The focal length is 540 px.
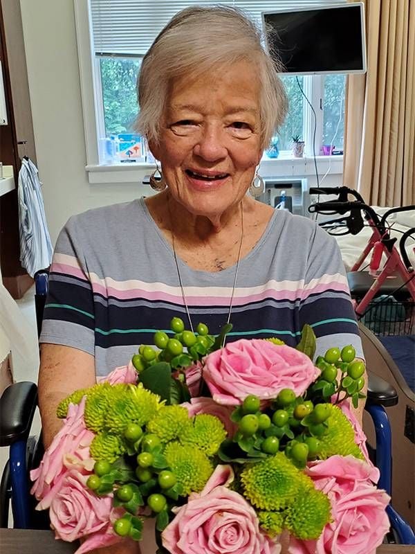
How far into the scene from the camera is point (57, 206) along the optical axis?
12.8ft

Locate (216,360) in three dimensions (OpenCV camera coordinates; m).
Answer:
(0.01, 0.07, 0.44)

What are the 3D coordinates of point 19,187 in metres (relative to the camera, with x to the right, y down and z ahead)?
(-1.14, -0.54, 3.26)

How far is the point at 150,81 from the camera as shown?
40.3 inches

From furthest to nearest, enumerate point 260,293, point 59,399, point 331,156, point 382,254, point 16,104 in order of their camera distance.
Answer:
point 331,156, point 16,104, point 382,254, point 260,293, point 59,399

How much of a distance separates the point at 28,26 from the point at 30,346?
2.61 meters

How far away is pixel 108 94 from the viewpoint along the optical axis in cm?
392

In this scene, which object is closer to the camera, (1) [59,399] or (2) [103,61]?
(1) [59,399]

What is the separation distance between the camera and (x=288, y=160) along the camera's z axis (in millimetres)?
3982

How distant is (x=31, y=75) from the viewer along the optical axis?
144 inches

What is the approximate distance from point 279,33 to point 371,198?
1324 millimetres

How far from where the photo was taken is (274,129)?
109 cm

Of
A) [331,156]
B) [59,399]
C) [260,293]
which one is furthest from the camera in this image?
[331,156]

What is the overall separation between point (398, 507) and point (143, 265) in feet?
3.23

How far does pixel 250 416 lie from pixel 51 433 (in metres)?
0.58

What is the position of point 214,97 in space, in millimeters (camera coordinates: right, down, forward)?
(12, -329, 982)

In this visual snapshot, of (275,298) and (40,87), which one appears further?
(40,87)

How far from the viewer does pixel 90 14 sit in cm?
363

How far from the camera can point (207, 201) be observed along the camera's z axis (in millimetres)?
1043

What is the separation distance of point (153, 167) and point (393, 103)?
1.71m

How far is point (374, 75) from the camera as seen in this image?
3605 millimetres

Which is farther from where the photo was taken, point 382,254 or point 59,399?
point 382,254

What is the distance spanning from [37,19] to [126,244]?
3.12 metres
